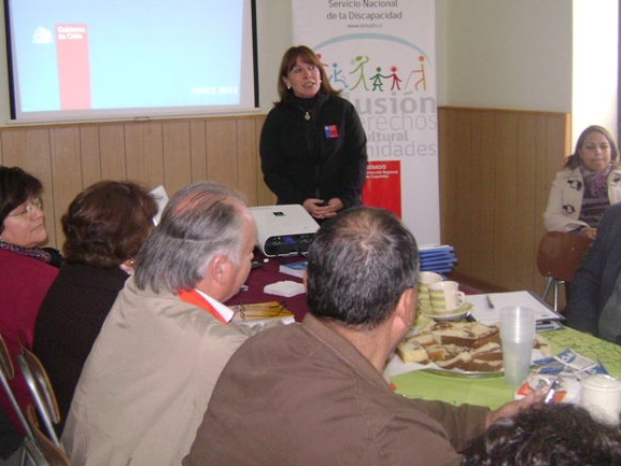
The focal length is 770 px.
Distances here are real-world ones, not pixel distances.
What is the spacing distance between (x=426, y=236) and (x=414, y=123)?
81cm

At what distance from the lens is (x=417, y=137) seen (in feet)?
17.6

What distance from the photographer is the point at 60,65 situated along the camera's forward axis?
483cm

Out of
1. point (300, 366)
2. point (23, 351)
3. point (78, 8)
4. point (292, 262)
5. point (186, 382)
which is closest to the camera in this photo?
point (300, 366)

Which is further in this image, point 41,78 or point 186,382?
point 41,78

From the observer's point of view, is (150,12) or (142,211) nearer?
(142,211)

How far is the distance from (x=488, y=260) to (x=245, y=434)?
4782 mm

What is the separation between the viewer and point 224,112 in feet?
17.3

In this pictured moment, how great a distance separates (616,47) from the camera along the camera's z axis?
4734 millimetres

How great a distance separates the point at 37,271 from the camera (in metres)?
2.52

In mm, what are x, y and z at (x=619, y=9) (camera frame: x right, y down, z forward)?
(1880, -1362, 4676)

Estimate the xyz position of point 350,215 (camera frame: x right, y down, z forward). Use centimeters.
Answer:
(7, -3, 138)

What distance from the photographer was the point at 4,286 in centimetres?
246

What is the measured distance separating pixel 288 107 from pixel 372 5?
4.09 ft

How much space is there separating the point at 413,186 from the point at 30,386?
3.80 m

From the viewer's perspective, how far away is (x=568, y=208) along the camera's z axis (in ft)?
14.4

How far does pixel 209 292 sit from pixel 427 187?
3.85 metres

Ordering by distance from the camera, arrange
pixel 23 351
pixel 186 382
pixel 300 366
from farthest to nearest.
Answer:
pixel 23 351 > pixel 186 382 > pixel 300 366

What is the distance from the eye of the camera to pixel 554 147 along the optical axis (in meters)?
4.91

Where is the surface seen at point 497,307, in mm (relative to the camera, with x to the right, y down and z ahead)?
(591, 234, 2430)

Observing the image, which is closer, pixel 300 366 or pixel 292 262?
pixel 300 366

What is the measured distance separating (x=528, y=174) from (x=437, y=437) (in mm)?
4306

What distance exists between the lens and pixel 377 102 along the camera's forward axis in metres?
5.29
